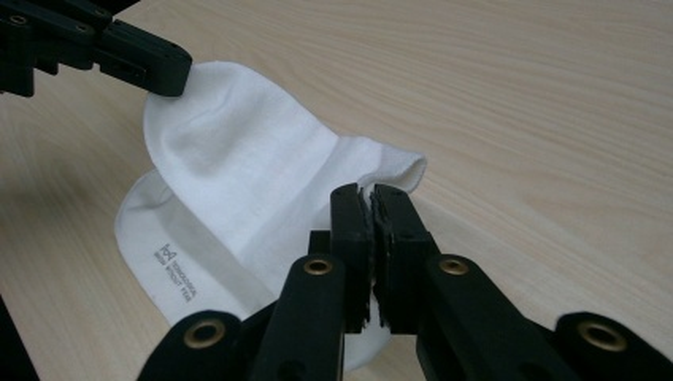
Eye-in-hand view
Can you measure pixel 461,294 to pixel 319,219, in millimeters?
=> approx. 81 mm
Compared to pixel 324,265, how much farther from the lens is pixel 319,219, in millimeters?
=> approx. 66 mm
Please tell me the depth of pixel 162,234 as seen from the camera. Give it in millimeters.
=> approx. 221 mm
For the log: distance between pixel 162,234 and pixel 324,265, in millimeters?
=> approx. 185 mm
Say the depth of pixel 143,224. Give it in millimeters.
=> approx. 228 mm
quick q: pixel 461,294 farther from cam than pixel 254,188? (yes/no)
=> no
